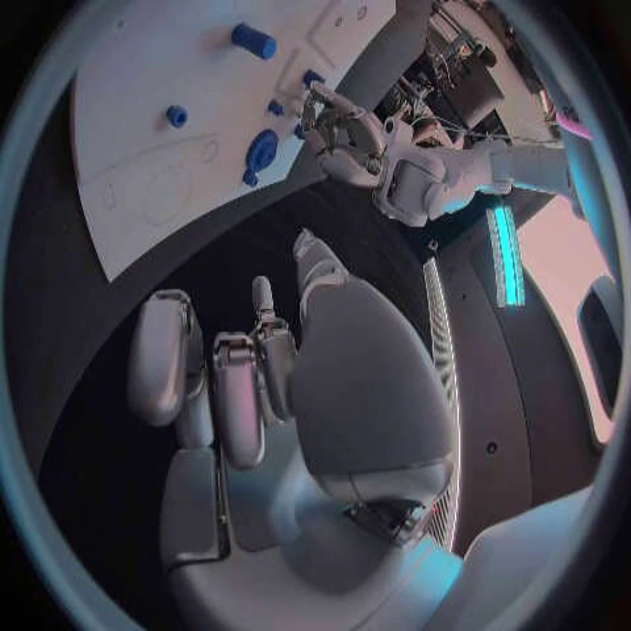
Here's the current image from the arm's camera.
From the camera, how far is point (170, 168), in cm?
Maybe 12 cm.
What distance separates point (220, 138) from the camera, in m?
Maybe 0.15 m.
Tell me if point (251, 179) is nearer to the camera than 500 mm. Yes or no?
Yes
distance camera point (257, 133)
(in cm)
About 20 cm from the camera.
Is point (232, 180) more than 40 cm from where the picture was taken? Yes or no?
No
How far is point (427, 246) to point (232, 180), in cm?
approx 305 cm
